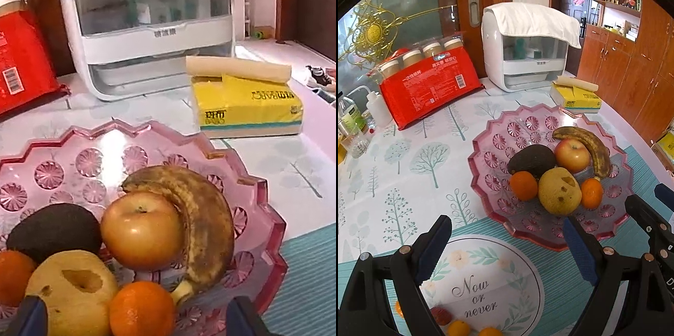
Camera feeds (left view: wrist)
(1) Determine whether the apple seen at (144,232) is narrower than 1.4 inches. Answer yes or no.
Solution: No.
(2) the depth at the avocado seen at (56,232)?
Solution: The camera is 11 inches from the avocado seen at (56,232).
